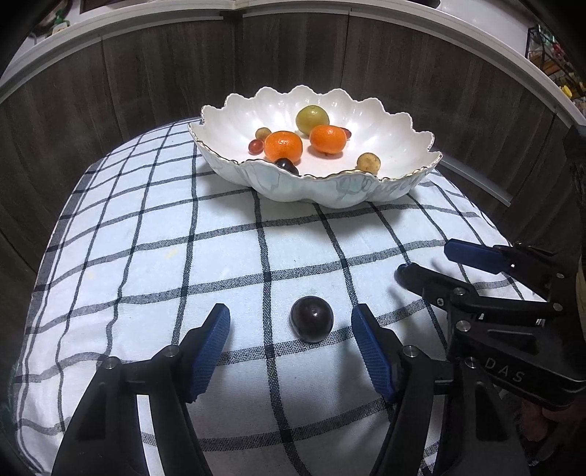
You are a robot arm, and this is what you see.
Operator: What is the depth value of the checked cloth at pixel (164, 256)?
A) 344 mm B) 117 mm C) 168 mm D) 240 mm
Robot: C
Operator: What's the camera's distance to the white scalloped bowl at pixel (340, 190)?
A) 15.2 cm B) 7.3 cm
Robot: A
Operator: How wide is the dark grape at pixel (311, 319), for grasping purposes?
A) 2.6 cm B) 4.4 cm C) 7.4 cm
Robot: A
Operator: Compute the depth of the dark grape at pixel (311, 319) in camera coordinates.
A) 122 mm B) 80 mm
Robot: A
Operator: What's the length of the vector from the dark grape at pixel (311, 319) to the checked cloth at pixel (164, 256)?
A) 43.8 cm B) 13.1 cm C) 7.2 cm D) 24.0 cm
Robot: B
